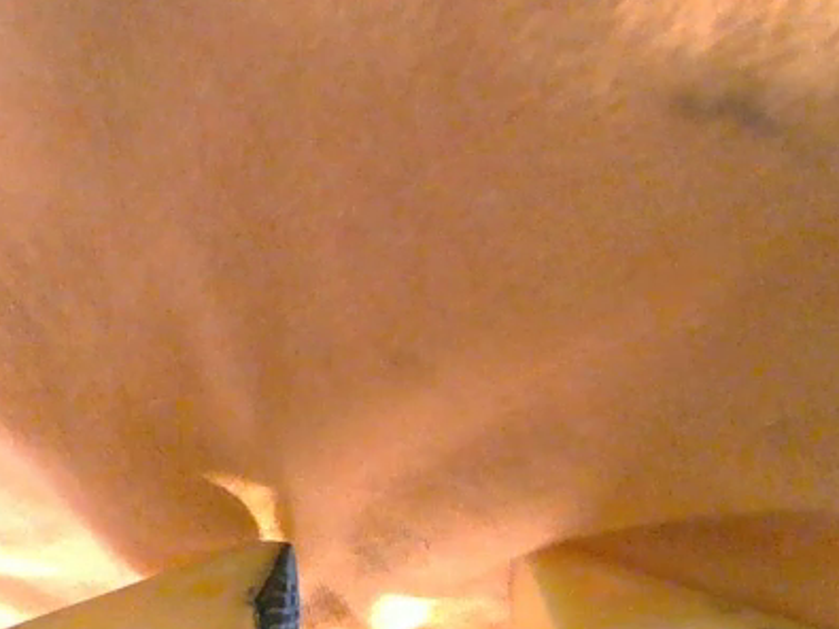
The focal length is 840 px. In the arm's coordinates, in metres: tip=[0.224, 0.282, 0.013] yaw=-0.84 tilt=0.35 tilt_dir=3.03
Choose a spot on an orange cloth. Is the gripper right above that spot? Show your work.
Orange cloth: at (398, 66)
Where the gripper would land: (410, 555)
Gap right in the image ≈ -0.001 m
Gap up in the image ≈ 0.060 m
Image right, in the arm's axes = (cos(yaw), sin(yaw)) = (cos(-0.84), sin(-0.84)) = (0.667, -0.745)
Image up, in the arm's axes = (-sin(yaw), cos(yaw)) = (0.745, 0.667)
Move = gap right * image right + gap up * image up = -0.001 * (0.667, -0.745) + 0.060 * (0.745, 0.667) = (0.044, 0.041) m
Goal = tip + move = (0.224, 0.282) + (0.044, 0.041) = (0.268, 0.323) m
Length of the move = sqrt(0.044^2 + 0.041^2) = 0.060 m
Lined up (within 0.02 m)? 0.060 >= 0.02, so no
